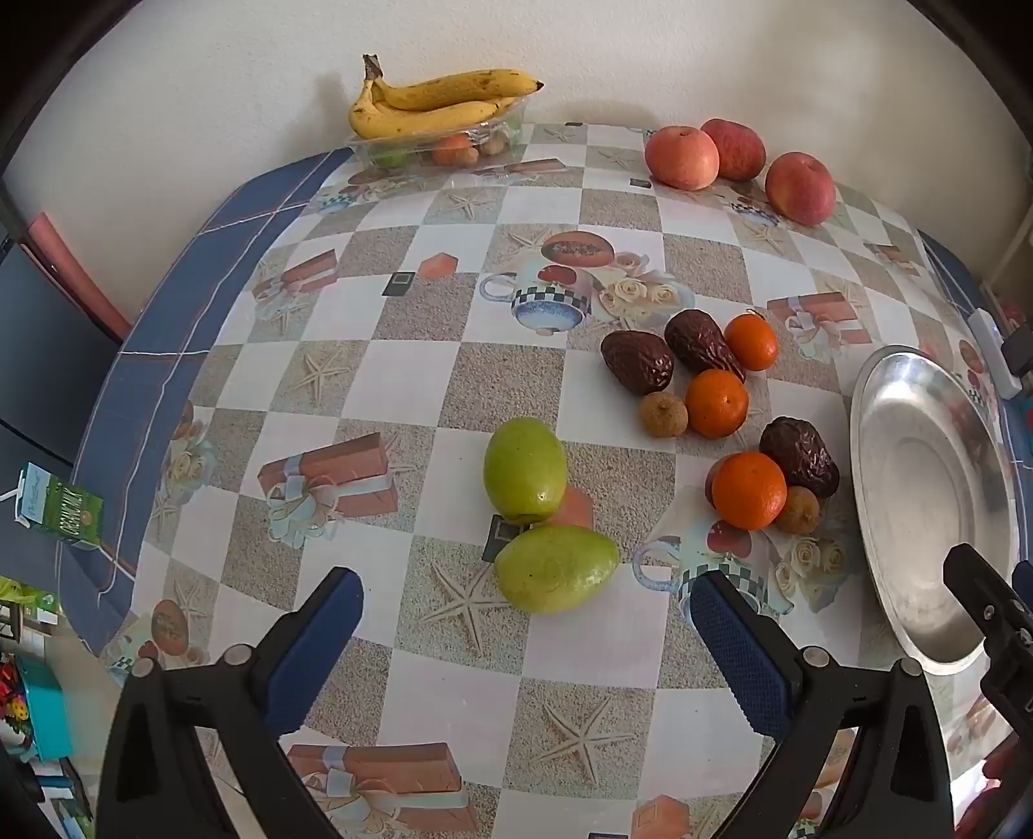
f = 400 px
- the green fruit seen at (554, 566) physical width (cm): 3.5
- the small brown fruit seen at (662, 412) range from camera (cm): 18.3
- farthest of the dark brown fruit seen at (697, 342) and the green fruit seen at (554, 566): dark brown fruit
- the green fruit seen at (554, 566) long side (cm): 5.1
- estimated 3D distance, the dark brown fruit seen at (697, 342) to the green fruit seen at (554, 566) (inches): 5.3
